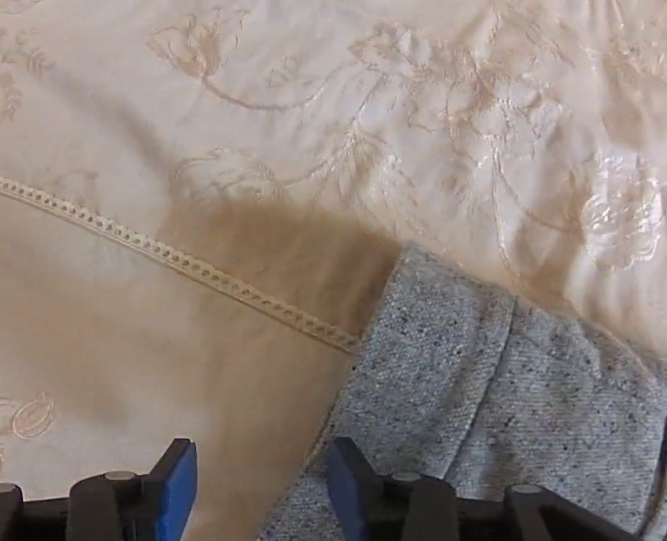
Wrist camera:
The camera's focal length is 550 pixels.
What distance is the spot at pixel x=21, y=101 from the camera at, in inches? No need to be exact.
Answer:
9 inches
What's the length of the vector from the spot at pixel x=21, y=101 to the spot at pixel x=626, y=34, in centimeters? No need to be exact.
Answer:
33 centimeters
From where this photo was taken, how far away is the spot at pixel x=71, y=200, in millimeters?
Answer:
207 millimeters
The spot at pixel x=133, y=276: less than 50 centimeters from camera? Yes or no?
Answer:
Yes
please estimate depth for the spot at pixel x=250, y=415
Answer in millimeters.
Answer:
189 millimeters
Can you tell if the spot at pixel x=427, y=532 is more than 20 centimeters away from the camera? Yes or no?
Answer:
No
